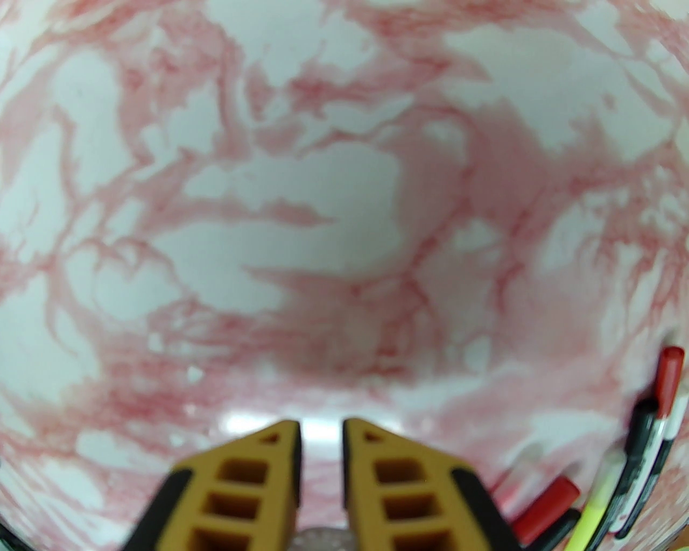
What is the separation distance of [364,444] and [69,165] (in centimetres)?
15.4

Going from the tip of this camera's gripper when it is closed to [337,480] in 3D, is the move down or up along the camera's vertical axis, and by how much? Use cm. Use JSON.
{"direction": "down", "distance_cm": 4.1}

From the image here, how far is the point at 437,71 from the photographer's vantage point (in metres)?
0.109

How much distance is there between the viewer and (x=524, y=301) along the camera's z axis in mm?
114

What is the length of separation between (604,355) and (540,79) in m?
0.118

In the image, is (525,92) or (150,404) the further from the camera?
(150,404)

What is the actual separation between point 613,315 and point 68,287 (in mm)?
236

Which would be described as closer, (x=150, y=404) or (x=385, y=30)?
(x=385, y=30)

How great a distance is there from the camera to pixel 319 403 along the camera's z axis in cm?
12.3

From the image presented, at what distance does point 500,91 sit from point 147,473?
22.4 centimetres

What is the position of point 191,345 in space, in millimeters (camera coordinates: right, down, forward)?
(-49, 32, 124)

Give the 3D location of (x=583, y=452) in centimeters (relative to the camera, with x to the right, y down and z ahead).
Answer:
(12.8, 9.5, 11.7)

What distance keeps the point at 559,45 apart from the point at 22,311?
0.282 meters

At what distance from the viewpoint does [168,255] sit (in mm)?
122

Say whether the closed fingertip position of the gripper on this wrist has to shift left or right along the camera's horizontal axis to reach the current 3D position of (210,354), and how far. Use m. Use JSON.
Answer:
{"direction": "left", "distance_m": 0.044}

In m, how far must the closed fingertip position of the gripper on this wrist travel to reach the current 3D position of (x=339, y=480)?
0.055

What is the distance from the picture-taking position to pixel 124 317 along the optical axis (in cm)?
12.6

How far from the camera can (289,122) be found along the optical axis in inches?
4.50

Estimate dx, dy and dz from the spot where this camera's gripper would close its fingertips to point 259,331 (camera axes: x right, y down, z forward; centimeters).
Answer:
(-2.4, -2.4, 3.2)

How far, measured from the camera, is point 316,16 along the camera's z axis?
11.0 cm

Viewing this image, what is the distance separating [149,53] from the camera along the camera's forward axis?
0.115m

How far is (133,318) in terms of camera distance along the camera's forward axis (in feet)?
0.411

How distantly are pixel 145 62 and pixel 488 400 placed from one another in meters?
0.191

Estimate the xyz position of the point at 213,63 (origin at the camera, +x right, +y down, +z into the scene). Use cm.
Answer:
(-4.1, -7.3, 11.4)
